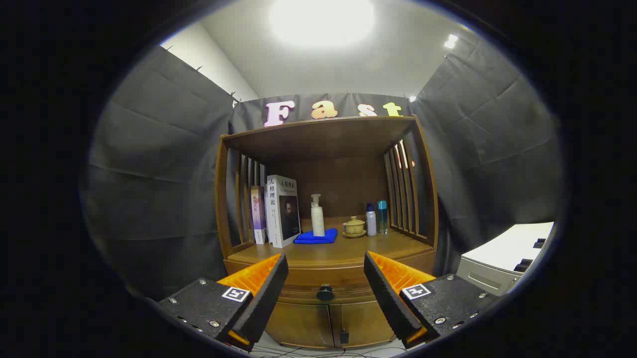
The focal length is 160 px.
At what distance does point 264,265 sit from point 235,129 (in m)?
1.405

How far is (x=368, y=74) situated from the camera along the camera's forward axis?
1.685m

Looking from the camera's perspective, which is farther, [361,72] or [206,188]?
[361,72]

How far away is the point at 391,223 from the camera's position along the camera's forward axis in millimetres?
628

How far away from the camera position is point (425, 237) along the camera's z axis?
37.4cm

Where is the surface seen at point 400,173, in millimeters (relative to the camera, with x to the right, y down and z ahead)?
(270, -50, 527)

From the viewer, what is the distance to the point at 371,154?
662 millimetres

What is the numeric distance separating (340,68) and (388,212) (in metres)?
2.147

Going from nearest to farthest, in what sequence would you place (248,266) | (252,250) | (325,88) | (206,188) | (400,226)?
(248,266) < (252,250) < (400,226) < (206,188) < (325,88)

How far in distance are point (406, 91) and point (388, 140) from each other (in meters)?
2.232

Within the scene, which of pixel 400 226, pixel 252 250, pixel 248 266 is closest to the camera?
pixel 248 266

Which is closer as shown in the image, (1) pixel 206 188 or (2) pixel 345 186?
(2) pixel 345 186

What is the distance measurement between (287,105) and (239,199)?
1299 millimetres

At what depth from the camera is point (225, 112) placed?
3.648 ft

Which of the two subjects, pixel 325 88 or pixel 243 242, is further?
pixel 325 88

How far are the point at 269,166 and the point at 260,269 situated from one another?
2.149 ft

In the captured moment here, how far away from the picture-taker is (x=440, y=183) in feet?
3.370

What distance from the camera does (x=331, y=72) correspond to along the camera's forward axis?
169.8cm

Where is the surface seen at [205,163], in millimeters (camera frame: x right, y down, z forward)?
(-781, -170, 865)

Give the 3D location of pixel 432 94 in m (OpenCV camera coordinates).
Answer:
(1.036, -0.995, 1.032)

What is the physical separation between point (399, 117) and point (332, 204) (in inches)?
18.43

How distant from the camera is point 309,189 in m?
0.696

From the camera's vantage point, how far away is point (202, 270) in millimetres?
620
